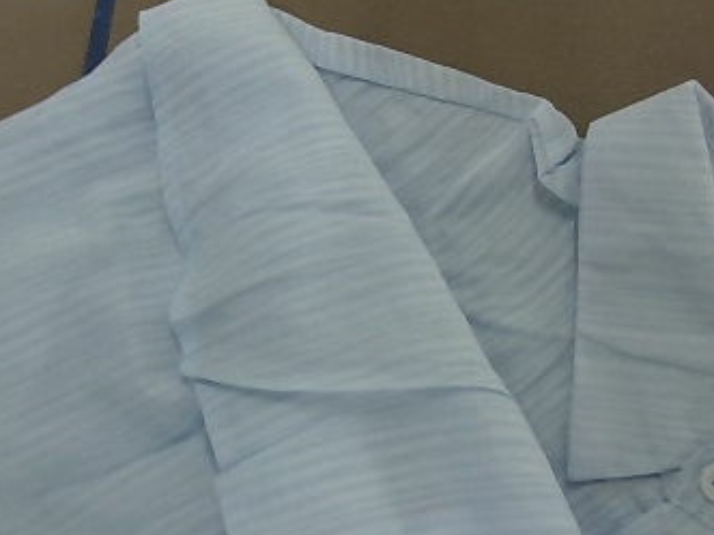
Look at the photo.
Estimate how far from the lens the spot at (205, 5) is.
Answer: 36.5 cm
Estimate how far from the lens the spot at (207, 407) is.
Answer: 33.5 cm
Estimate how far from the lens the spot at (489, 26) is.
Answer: 36.1 cm
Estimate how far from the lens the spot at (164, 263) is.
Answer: 37.6 cm
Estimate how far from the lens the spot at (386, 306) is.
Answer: 31.1 cm
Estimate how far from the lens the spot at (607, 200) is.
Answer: 32.8 cm
